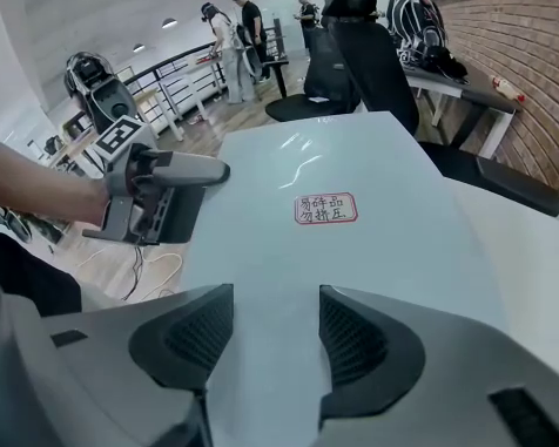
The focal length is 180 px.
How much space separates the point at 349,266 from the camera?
0.110 m

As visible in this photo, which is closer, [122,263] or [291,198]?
[291,198]

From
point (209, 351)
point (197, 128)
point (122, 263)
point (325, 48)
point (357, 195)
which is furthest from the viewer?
point (197, 128)

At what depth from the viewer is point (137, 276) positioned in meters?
1.097

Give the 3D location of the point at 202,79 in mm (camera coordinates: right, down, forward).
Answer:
(-1462, -2644, 2510)

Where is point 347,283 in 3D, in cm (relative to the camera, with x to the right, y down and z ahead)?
(4.2, 3.8, 10.7)

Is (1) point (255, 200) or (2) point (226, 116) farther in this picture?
(2) point (226, 116)

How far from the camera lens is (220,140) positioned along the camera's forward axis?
6.175ft

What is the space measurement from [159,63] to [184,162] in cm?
349.1

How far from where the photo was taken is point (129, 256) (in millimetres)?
1203

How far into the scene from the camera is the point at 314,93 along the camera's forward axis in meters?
1.116

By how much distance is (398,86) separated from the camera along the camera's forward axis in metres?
0.459

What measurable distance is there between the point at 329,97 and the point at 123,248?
6.724ft

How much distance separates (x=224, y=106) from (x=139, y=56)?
67.26 inches

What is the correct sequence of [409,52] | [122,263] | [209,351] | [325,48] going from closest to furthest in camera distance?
[209,351]
[409,52]
[325,48]
[122,263]

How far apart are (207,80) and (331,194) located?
3.902 m

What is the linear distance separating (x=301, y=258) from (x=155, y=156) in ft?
0.602

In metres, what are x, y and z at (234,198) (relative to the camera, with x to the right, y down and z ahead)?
(-0.037, -0.019, 0.140)

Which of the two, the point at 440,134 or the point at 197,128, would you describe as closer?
the point at 440,134

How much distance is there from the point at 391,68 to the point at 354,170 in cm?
66.6

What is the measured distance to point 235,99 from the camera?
2.508 metres

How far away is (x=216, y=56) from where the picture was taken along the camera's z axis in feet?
6.735

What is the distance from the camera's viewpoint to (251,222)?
130mm
